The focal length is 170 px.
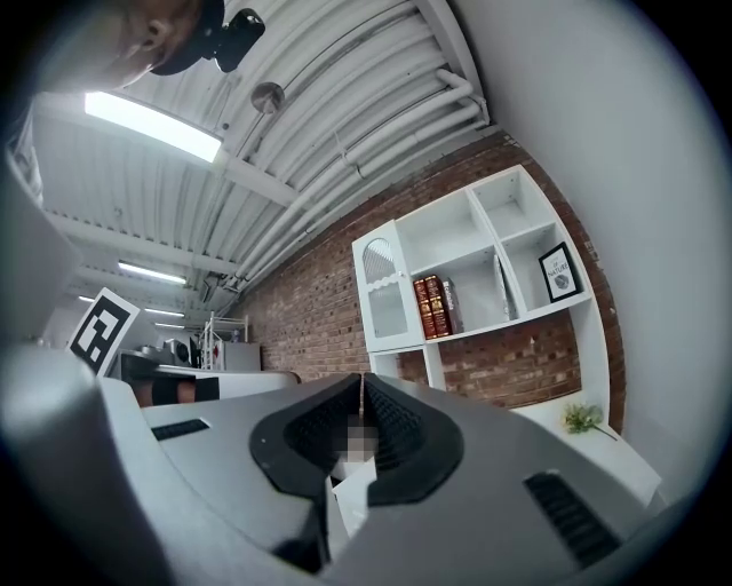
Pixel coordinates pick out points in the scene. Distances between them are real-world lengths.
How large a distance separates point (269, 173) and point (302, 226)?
665 mm

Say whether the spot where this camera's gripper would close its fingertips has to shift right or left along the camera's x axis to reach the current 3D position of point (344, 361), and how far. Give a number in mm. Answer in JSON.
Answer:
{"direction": "left", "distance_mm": 168}

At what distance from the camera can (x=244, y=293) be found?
3288 millimetres

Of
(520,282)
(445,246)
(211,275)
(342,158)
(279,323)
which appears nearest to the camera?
(520,282)

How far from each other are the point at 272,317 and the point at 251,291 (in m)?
1.30

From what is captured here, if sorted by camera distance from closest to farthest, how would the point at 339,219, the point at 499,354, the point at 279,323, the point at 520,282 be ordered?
the point at 520,282 < the point at 499,354 < the point at 339,219 < the point at 279,323

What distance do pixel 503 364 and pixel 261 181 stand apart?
2265 mm

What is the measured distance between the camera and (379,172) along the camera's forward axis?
124.4cm

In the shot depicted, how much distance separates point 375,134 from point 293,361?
7.210 feet

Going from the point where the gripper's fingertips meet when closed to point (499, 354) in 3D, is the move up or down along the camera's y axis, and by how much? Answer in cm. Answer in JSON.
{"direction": "down", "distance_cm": 27.7}

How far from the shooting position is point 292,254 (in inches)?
86.58

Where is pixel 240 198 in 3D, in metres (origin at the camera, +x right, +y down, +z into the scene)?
(-1.450, -1.060, 1.593)

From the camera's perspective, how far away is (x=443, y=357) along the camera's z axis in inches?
35.55

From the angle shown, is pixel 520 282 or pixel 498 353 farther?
pixel 498 353

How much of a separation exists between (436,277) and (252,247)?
2.82 metres

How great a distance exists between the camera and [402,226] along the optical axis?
0.92 m

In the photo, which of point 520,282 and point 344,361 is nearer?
point 520,282

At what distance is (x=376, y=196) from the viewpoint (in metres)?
1.46

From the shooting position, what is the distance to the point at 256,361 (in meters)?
2.14

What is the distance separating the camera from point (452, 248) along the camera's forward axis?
91.2cm

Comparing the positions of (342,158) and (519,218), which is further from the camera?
(342,158)

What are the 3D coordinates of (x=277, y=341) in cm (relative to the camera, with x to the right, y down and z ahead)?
(-115.8, 66.6, 205.0)

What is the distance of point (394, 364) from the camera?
95.9 centimetres

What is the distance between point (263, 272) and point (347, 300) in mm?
1924

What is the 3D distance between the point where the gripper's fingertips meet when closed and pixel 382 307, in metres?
0.74

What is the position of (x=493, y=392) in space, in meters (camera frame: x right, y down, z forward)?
(0.663, 0.531, 0.704)

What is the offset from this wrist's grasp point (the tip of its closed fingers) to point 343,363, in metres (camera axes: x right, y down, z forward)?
(-0.178, 0.538, 1.222)
